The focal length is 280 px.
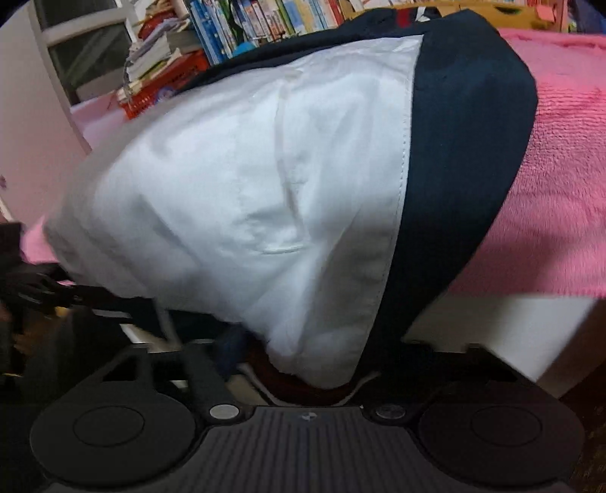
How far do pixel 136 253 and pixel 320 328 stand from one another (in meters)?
0.118

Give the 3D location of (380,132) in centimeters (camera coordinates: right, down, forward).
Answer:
(2.1, -3.7, 7.5)

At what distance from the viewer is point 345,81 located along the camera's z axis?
0.080 metres

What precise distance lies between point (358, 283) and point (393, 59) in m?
0.084

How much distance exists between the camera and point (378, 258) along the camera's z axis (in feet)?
0.292

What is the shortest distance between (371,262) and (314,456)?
0.203 feet

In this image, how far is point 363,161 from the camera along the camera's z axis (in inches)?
3.08

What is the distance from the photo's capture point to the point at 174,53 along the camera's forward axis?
0.476m

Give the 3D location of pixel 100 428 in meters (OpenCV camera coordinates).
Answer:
(-0.044, 0.035, 0.041)

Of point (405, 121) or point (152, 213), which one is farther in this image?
point (152, 213)

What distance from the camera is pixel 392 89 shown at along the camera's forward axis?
0.072 m

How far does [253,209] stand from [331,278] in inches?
1.39

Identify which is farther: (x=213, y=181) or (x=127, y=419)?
(x=213, y=181)

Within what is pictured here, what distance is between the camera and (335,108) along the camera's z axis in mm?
79

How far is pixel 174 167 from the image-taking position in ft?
0.340

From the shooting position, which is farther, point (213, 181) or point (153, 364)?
point (213, 181)

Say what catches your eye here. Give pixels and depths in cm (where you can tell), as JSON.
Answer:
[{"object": "plush pink blanket", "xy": [560, 182]}, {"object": "bookshelf", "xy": [264, 19], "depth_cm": 48.6}, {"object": "red basket", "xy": [159, 90], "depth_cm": 62.3}]

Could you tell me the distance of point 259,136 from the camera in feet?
0.287
